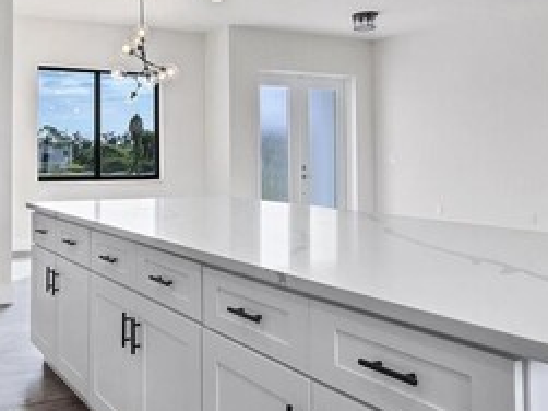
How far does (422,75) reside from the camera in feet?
27.9

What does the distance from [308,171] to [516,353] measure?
7900 mm

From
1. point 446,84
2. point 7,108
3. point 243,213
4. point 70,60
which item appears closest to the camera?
point 243,213

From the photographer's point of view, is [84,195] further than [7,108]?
Yes

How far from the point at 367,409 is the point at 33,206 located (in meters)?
2.13

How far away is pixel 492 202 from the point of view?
7.91 meters

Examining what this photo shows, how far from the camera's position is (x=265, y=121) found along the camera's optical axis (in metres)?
8.35

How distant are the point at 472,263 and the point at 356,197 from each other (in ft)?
25.2

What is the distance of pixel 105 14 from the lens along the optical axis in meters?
6.67

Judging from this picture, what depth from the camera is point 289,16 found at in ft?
23.9

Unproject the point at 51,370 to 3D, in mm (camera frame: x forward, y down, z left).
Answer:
(3031, 892, 1215)

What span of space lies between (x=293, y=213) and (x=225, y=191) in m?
5.16

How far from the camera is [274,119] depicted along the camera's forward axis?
8.47 meters

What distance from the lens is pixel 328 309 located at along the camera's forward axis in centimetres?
136

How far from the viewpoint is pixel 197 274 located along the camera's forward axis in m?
1.76

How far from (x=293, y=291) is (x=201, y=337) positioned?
1.46 ft

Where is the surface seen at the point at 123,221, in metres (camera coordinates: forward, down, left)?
(2.28, 0.07, 0.62)

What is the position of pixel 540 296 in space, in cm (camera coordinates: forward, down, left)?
(131, 16, -48)

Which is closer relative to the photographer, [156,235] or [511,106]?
[156,235]

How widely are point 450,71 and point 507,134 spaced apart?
1.13 metres

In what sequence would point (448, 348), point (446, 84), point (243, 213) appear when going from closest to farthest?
point (448, 348)
point (243, 213)
point (446, 84)

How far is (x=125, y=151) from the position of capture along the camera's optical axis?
24.8 ft
